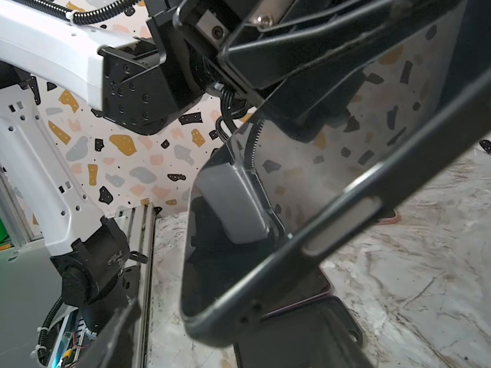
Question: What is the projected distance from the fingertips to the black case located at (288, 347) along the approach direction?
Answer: 18.1 centimeters

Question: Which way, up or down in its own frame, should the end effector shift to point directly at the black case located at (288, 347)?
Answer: down

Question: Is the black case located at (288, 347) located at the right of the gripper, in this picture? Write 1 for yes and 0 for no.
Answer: 1

